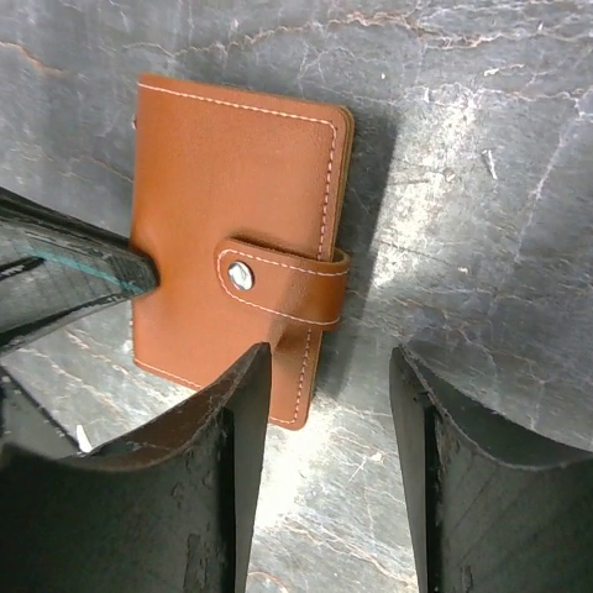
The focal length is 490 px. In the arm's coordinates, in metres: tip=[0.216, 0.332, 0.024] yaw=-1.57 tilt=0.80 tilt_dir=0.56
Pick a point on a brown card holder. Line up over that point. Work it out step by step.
Brown card holder: pixel (237, 194)
Going straight down, the gripper lands at: (349, 342)
Offset right in the picture ≈ -0.026 m
Offset up in the picture ≈ 0.049 m
Picture right, in the arm's axes = (cos(yaw), sin(yaw)) = (cos(-1.57), sin(-1.57)) = (0.001, -1.000)
Picture up, in the arm's axes = (-sin(yaw), cos(yaw)) = (1.000, 0.001)
Move = offset right × picture right + offset up × picture up = -0.026 × (0.001, -1.000) + 0.049 × (1.000, 0.001) = (0.049, 0.026) m
Target = tip + move = (0.216, 0.332) + (0.049, 0.026) = (0.265, 0.358) m
Distance to move = √(0.049² + 0.026²) = 0.055 m
Lined up before the move (within 0.02 m)? 0.055 ≥ 0.02, so no
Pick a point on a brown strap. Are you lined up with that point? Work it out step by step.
Brown strap: pixel (298, 289)
Going straight down, the gripper lands at: (349, 342)
Offset right in the picture ≈ -0.006 m
Offset up in the picture ≈ 0.022 m
Picture right, in the arm's axes = (cos(yaw), sin(yaw)) = (cos(-1.57), sin(-1.57)) = (0.001, -1.000)
Picture up, in the arm's axes = (-sin(yaw), cos(yaw)) = (1.000, 0.001)
Move = offset right × picture right + offset up × picture up = -0.006 × (0.001, -1.000) + 0.022 × (1.000, 0.001) = (0.022, 0.006) m
Target = tip + move = (0.216, 0.332) + (0.022, 0.006) = (0.238, 0.338) m
Distance to move = √(0.022² + 0.006²) = 0.023 m
Lined up (within 0.02 m)? 0.023 ≥ 0.02, so no
